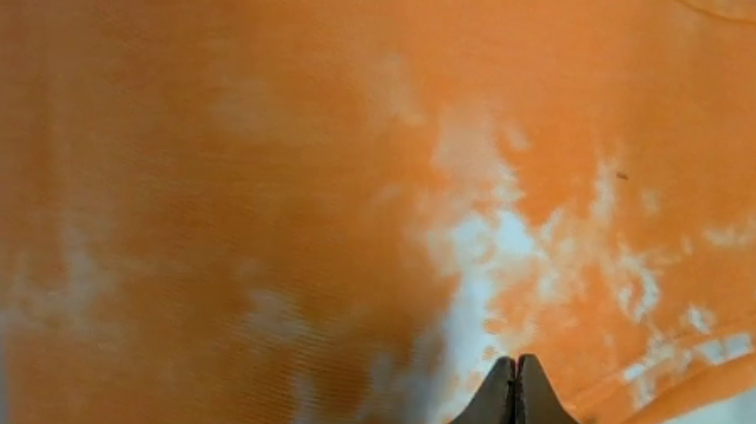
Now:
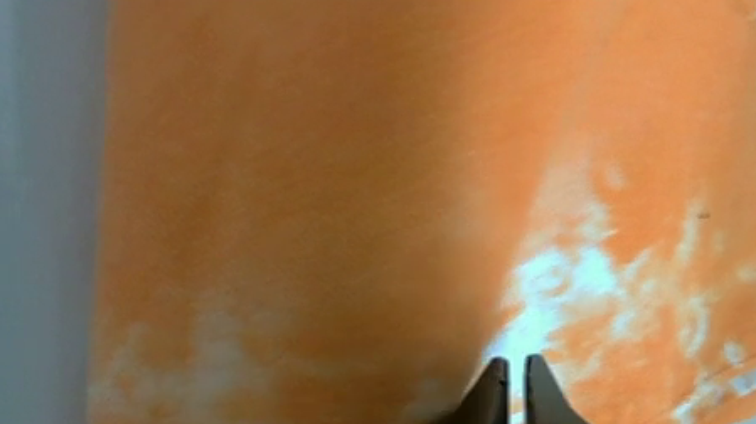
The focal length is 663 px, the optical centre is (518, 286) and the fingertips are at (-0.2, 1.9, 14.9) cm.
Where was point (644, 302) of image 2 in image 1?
[565, 261]
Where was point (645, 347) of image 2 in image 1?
[575, 307]
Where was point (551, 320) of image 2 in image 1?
[487, 288]
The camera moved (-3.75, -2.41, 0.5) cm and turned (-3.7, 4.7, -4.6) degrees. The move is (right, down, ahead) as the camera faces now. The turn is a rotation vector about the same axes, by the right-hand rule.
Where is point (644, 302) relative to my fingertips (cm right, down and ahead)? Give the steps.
Match in image 1: (565, 261)
Lens distortion: small
Without the rotation = (565, 261) rotated by (3.7, -4.7, 4.6) degrees = (514, 220)
Shift in x = 514 - 644 = -130 px
Pixels from centre = 514 - 518 = -4 px
Depth = (focal length * move right - pixels from centre * move ahead) / shift = (663 * (-3.75) - (-4) * 0.5) / (-130) = (-2486.25 - (-2)) / (-130) = -2484.25 / (-130) = 19.1 cm
Right of the camera = (x - centre x) * depth / focal length = (644 - 518) * 19.1 / 663 = 3.6 cm
Down from the camera = (y - centre y) * depth / focal length = (302 - 286) * 19.1 / 663 = 0.5 cm
Offset = (right, down, depth) - fingertips = (3.6, 0.5, 19.1) - (-0.2, 1.9, 14.9) = (3.8, -1.4, 4.2) cm
Between the fingers? no
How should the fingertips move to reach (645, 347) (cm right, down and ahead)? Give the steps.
Match in image 1: (575, 307)
Lens distortion: small
Without the rotation = (575, 307) rotated by (3.7, -4.7, 4.6) degrees = (520, 267)
Shift in x = 520 - 645 = -125 px
Pixels from centre = 520 - 518 = 2 px
Depth = (focal length * move right - pixels from centre * move ahead) / shift = (663 * (-3.75) - 2 * 0.5) / (-125) = (-2486.25 - 1) / (-125) = -2487.25 / (-125) = 19.9 cm
Right of the camera = (x - centre x) * depth / focal length = (645 - 518) * 19.9 / 663 = 3.8 cm
Down from the camera = (y - centre y) * depth / focal length = (347 - 286) * 19.9 / 663 = 1.8 cm
Offset = (right, down, depth) - fingertips = (3.8, 1.8, 19.9) - (-0.2, 1.9, 14.9) = (4.0, -0.1, 5.0) cm
Between the fingers? no
